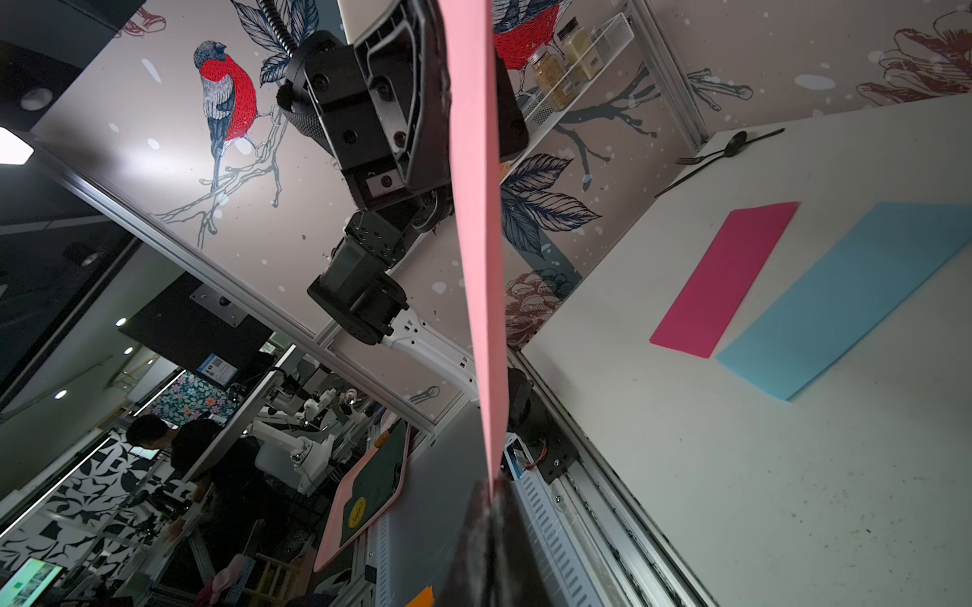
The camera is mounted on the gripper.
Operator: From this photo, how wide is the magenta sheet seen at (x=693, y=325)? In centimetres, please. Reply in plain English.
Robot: Somewhere near 10 cm.
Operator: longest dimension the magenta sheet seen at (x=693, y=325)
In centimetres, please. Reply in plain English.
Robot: 30 cm or so.
